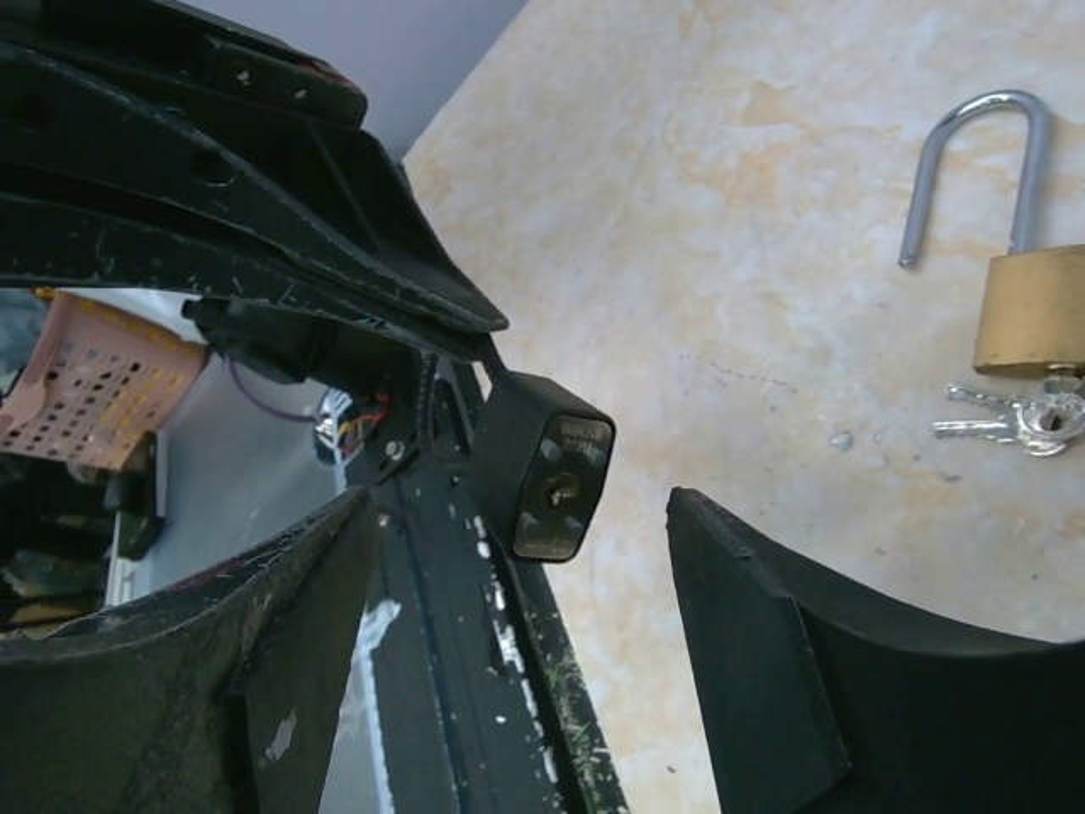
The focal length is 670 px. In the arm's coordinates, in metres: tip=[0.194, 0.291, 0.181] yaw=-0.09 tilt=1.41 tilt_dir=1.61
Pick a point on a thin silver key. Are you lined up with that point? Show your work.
Thin silver key: at (1045, 423)
Spot straight below the gripper: (525, 502)
Gap right in the picture ≈ 0.098 m
Gap up in the picture ≈ 0.050 m
Picture right, in the arm's axes = (cos(yaw), sin(yaw)) = (cos(-0.09), sin(-0.09)) = (0.996, -0.090)
Picture up, in the arm's axes = (-sin(yaw), cos(yaw)) = (0.090, 0.996)
Move = gap right * picture right + gap up * picture up = 0.098 * (0.996, -0.090) + 0.050 * (0.090, 0.996) = (0.102, 0.041) m
Goal = tip + move = (0.194, 0.291) + (0.102, 0.041) = (0.296, 0.332) m
Length of the move = sqrt(0.102^2 + 0.041^2) = 0.110 m
Lined up (within 0.02 m)? 0.110 >= 0.02, so no
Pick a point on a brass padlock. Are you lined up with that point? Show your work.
Brass padlock: at (1029, 338)
Spot straight below the gripper: (525, 502)
Gap right in the picture ≈ 0.102 m
Gap up in the picture ≈ 0.078 m
Picture right, in the arm's axes = (cos(yaw), sin(yaw)) = (cos(-0.09), sin(-0.09)) = (0.996, -0.090)
Picture up, in the arm's axes = (-sin(yaw), cos(yaw)) = (0.090, 0.996)
Move = gap right * picture right + gap up * picture up = 0.102 * (0.996, -0.090) + 0.078 * (0.090, 0.996) = (0.109, 0.069) m
Goal = tip + move = (0.194, 0.291) + (0.109, 0.069) = (0.303, 0.360) m
Length of the move = sqrt(0.109^2 + 0.069^2) = 0.129 m
Lined up (within 0.02 m)? 0.129 >= 0.02, so no
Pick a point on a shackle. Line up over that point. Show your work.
Shackle: at (1019, 100)
Spot straight below the gripper: (525, 502)
Gap right in the picture ≈ 0.130 m
Gap up in the picture ≈ 0.182 m
Picture right, in the arm's axes = (cos(yaw), sin(yaw)) = (cos(-0.09), sin(-0.09)) = (0.996, -0.090)
Picture up, in the arm's axes = (-sin(yaw), cos(yaw)) = (0.090, 0.996)
Move = gap right * picture right + gap up * picture up = 0.130 * (0.996, -0.090) + 0.182 * (0.090, 0.996) = (0.146, 0.170) m
Goal = tip + move = (0.194, 0.291) + (0.146, 0.170) = (0.340, 0.461) m
Length of the move = sqrt(0.146^2 + 0.170^2) = 0.224 m
Lined up to begin with (within 0.02 m)? 0.224 >= 0.02, so no
